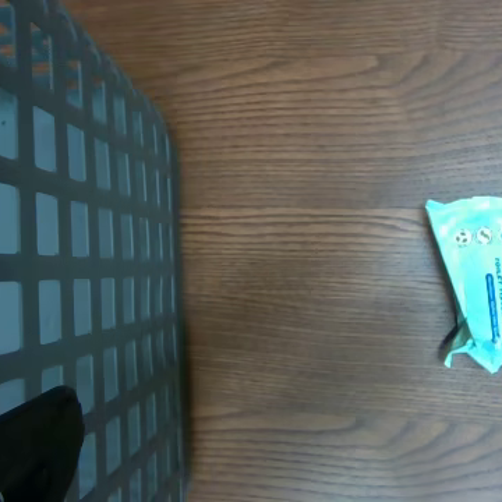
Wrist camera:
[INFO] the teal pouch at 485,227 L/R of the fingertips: right
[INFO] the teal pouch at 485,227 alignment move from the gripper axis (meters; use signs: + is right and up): (0.121, -0.051)
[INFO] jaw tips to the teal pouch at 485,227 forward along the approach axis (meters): 0.220
